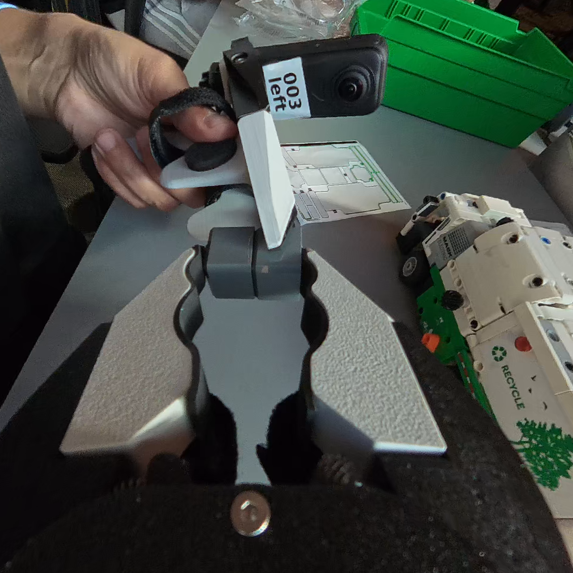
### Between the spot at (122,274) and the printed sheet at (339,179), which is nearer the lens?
Looks like the spot at (122,274).

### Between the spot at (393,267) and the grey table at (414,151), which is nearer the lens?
Looks like the spot at (393,267).

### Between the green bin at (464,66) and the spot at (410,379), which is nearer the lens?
Looks like the spot at (410,379).

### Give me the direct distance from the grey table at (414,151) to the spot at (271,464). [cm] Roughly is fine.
42 cm

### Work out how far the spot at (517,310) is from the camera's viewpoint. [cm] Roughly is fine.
19 cm, roughly.

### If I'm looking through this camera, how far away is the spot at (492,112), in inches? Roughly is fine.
It's roughly 19 in from the lens.

